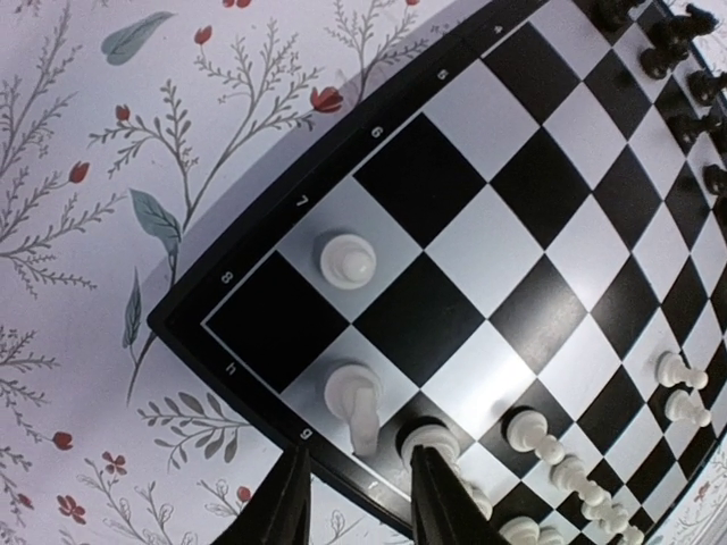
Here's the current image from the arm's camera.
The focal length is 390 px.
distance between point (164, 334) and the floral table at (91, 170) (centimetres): 6.9
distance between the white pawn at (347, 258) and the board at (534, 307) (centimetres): 6.7
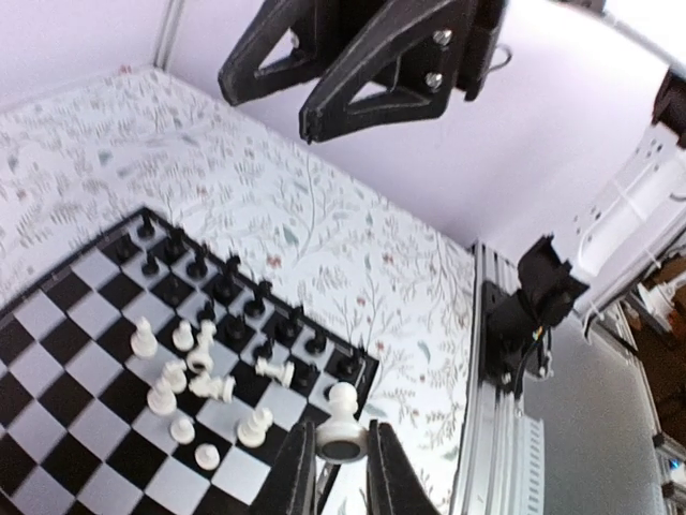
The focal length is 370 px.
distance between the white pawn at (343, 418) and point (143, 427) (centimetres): 18.3
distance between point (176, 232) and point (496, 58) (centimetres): 50.4
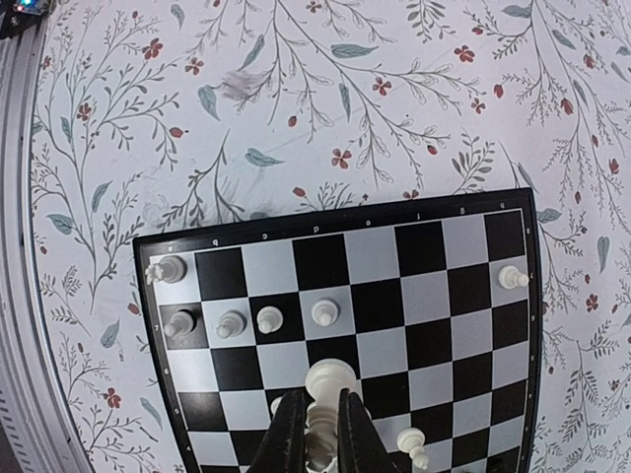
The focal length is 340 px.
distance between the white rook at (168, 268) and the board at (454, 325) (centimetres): 18.5
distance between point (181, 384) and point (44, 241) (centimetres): 16.8
